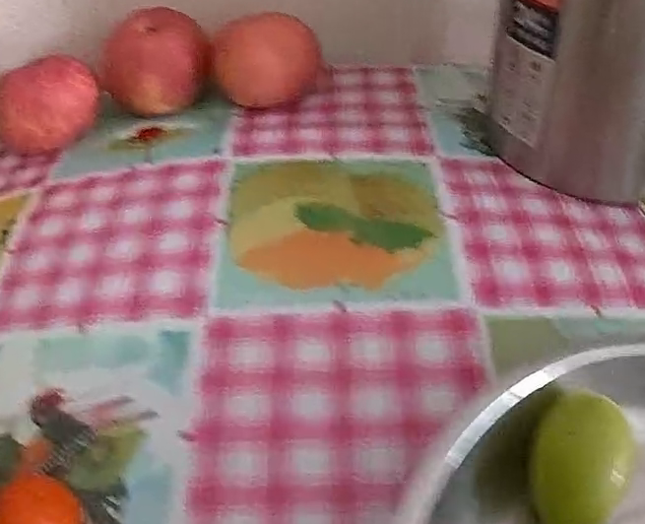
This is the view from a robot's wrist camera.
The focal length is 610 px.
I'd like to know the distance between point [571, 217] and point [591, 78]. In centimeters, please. Just about 8.0 centimetres.
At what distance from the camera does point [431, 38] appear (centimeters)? About 44.3 centimetres.
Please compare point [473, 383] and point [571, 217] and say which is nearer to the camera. Point [473, 383], it seems.
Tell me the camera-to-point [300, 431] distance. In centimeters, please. Maybe 23.0 centimetres.
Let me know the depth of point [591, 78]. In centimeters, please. Around 28.8 centimetres.
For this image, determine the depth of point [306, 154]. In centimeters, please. Point [306, 154] sits about 36.2 centimetres away.
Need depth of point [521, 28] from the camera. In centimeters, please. 30.0 centimetres or so.
